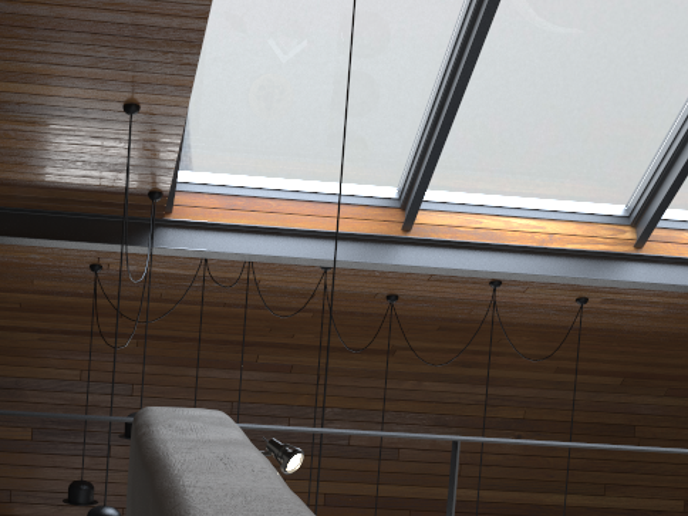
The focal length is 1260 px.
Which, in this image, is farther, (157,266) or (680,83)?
(157,266)

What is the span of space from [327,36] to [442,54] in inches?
22.8

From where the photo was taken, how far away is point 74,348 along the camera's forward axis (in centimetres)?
846

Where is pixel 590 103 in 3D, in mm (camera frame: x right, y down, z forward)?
(1231, -776, 6579)

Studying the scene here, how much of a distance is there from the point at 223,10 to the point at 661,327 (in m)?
3.90

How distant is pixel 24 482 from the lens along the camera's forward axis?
8.57 m

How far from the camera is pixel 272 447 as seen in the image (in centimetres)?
286

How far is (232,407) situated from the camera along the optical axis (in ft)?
29.1

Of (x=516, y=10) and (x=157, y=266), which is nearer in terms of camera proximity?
(x=516, y=10)

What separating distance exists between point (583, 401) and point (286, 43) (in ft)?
14.3

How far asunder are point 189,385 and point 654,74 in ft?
12.8

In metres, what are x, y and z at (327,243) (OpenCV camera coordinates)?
(-0.09, -0.07, 6.78)

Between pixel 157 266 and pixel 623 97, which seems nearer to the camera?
pixel 623 97

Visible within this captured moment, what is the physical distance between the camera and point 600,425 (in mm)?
9441

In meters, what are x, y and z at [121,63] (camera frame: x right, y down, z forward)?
(-0.90, -0.79, 5.10)

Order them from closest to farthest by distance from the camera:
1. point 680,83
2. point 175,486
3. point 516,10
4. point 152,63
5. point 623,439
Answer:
point 175,486 → point 152,63 → point 516,10 → point 680,83 → point 623,439

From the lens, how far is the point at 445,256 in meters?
6.91

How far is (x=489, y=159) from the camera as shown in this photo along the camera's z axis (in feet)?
22.4

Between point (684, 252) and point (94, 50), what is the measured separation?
3709 mm

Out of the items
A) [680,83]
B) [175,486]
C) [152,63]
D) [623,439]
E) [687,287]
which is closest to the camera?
[175,486]

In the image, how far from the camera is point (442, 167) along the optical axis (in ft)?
22.5

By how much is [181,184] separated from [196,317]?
1.61m

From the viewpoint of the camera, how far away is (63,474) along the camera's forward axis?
8.63 m
